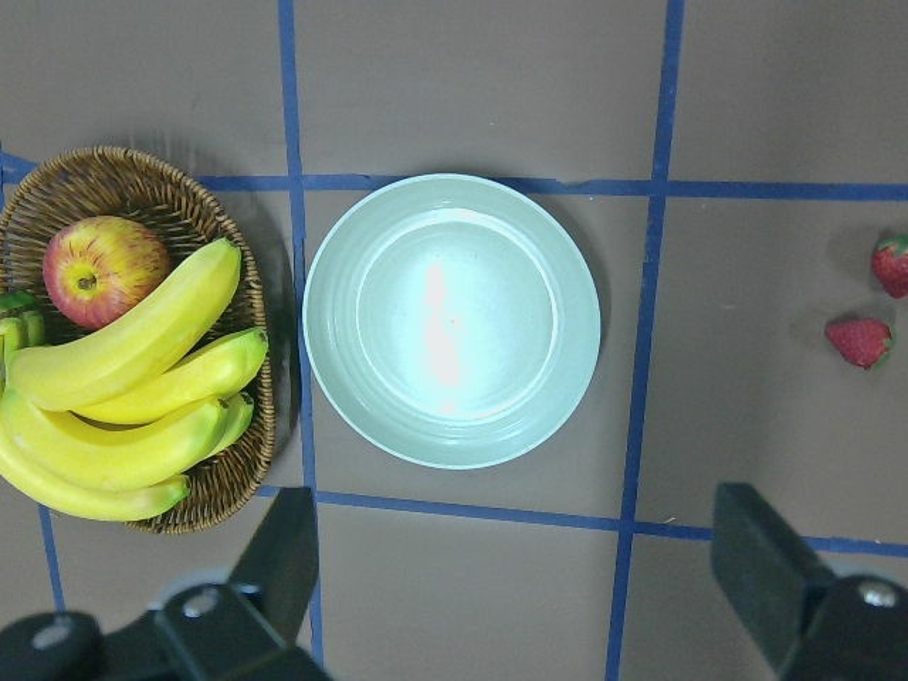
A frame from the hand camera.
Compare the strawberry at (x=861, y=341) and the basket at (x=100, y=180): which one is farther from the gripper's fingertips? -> the basket
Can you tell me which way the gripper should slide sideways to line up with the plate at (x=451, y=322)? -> left
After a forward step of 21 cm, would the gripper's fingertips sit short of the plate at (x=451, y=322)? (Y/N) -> Y
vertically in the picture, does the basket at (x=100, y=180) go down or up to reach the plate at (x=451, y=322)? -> down
